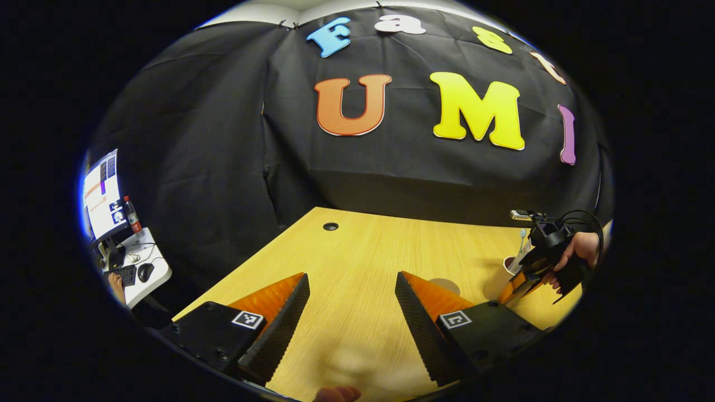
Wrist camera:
The spot at (283, 102) lies at roughly 22.0 in from the camera.
The wooden desktop seen at (357, 251) lies at roughly 17.5 in from the camera.
The spot at (342, 213) lies at roughly 25.8 in from the camera.
The spot at (434, 272) lies at roughly 14.0 in from the camera.
The spot at (405, 304) lies at roughly 4.6 in from the camera.
